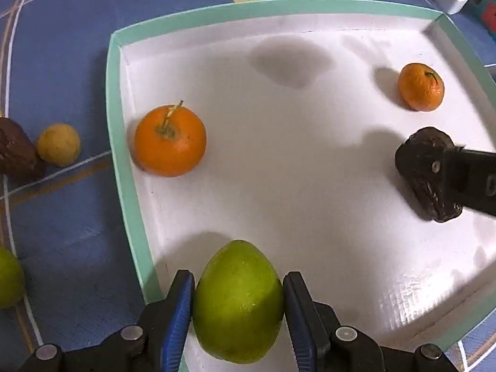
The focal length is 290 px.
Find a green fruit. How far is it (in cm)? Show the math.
Pixel: (239, 292)
Edges: (195, 290), (283, 312)
Apparent size = √((283 − 195)² + (312 − 290)²) = 91 px
Real size ≈ 3.5 cm
Depth = focal length × real size / apparent size = 290 × 3.5 / 91 = 11.2 cm
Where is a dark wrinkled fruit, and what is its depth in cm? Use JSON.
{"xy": [426, 185], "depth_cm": 14.0}
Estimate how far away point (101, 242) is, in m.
0.141
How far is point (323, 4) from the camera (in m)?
0.168
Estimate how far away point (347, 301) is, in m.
0.138
